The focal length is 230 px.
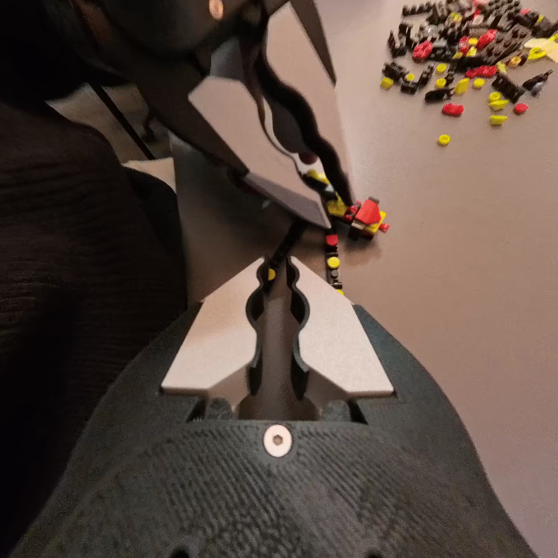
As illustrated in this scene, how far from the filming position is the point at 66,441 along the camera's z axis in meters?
0.104

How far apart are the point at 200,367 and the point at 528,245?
0.716ft

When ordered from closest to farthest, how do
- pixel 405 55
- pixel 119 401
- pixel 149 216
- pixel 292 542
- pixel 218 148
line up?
pixel 292 542, pixel 119 401, pixel 218 148, pixel 149 216, pixel 405 55

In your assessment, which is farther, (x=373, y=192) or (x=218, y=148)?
(x=373, y=192)

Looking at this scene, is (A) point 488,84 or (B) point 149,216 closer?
(B) point 149,216

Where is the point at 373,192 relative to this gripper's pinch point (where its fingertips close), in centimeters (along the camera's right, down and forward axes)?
(7.4, -5.4, 3.2)

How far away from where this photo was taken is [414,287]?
157mm

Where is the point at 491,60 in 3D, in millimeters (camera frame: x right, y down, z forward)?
(190, -195, 209)

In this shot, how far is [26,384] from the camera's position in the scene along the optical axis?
0.311ft

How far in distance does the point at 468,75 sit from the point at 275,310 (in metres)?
0.274

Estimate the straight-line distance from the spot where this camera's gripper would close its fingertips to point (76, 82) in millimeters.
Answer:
255

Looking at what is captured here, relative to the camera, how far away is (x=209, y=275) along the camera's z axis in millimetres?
174

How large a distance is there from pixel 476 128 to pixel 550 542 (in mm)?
267

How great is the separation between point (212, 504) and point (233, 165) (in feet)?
0.411

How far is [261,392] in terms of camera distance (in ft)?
0.474

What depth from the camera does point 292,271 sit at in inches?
4.83

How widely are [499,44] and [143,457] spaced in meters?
0.368

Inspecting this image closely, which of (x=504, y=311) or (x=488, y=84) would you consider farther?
(x=488, y=84)

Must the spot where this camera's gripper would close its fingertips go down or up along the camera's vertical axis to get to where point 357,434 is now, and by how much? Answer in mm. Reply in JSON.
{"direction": "down", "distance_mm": 48}

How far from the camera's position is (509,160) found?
18.2 centimetres

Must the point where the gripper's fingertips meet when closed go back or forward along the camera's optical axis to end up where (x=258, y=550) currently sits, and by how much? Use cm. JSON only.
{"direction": "back", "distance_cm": 11.6}

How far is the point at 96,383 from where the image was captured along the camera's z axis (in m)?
0.111

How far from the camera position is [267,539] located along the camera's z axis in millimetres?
38

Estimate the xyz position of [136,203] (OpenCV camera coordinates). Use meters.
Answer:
(-0.097, -0.052, 0.159)

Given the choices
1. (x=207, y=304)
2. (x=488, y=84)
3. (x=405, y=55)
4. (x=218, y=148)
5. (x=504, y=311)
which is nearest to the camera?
(x=207, y=304)

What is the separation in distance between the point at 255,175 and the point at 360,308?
0.086 metres

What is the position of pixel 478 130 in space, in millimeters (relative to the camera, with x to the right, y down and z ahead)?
(165, -123, 194)
